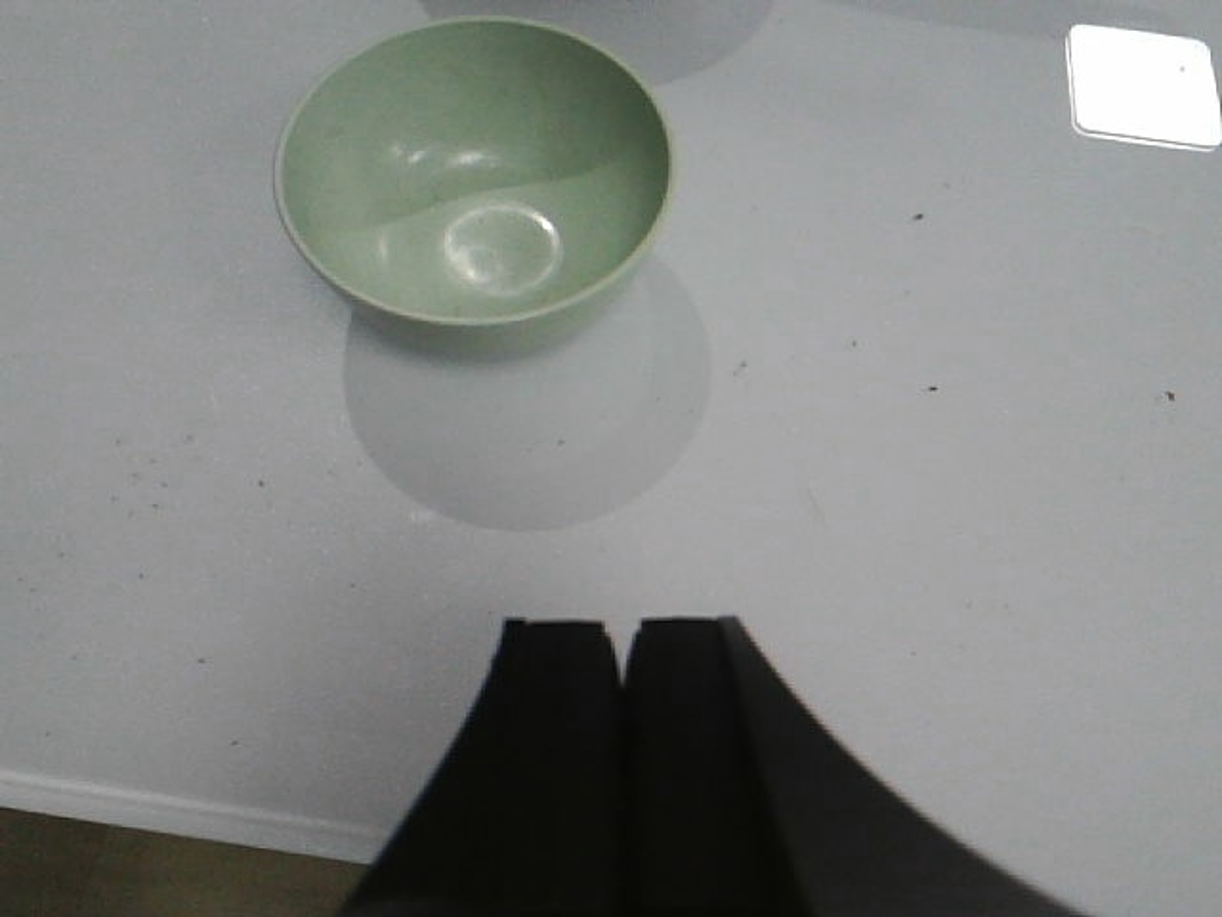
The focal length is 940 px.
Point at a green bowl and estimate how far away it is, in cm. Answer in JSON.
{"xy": [472, 172], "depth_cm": 39.4}
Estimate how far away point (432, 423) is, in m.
0.34
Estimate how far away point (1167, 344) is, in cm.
36.0
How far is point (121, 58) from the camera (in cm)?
41.5
